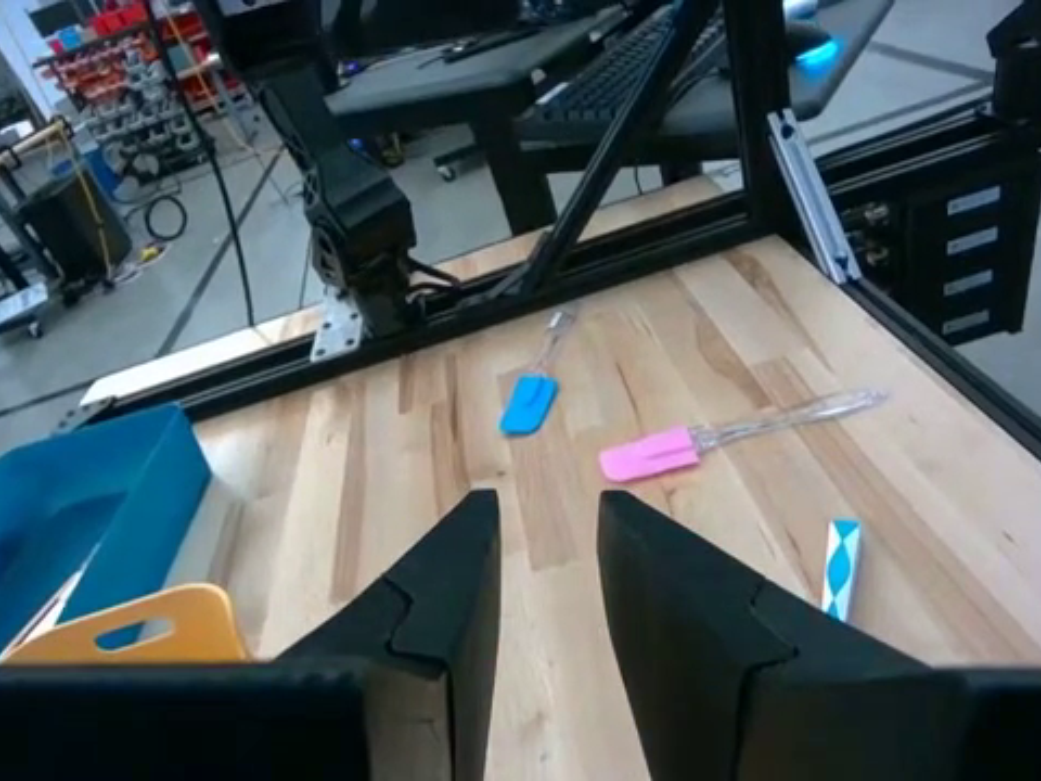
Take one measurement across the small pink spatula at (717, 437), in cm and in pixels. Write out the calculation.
Real size ~ 18.0 cm
Edges: (601, 468), (884, 394)
Apparent size = sqrt((884 - 601)**2 + (468 - 394)**2) = 293 px
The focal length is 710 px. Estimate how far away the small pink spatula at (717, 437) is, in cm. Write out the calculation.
Distance = focal length * real size / apparent size = 710 * 18.0 / 293 = 43.6 cm
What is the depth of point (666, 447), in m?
0.450
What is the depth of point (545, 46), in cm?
90.4
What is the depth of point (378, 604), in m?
0.069
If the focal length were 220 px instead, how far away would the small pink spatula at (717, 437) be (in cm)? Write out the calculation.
Distance = focal length * real size / apparent size = 220 * 18.0 / 293 = 13.5 cm
